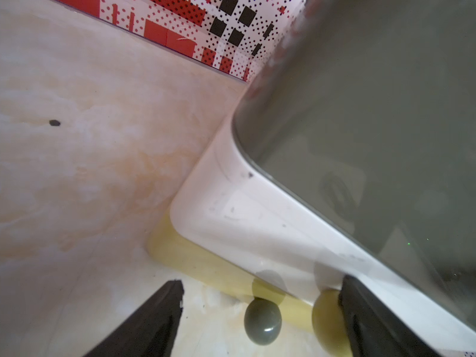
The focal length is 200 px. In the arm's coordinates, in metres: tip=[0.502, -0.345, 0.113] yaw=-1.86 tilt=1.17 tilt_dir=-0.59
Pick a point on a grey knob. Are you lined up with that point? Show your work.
Grey knob: pixel (263, 316)
Going straight down, the gripper lands at: (193, 304)
Error right in the picture ≈ 0.037 m
Error up in the picture ≈ -0.008 m
Picture right, in the arm's axes = (cos(yaw), sin(yaw)) = (cos(-1.86), sin(-1.86)) = (-0.285, -0.958)
Picture up, in the arm's axes = (-sin(yaw), cos(yaw)) = (0.958, -0.285)
Move = error right * picture right + error up * picture up = 0.037 * (-0.285, -0.958) + (-0.008) * (0.958, -0.285) = (-0.018, -0.033) m
Goal = tip + move = (0.502, -0.345) + (-0.018, -0.033) = (0.484, -0.378) m
Distance to move = sqrt((-0.018)^2 + (-0.033)^2) = 0.038 m
Lined up (within 0.02 m)? 0.038 >= 0.02, so no
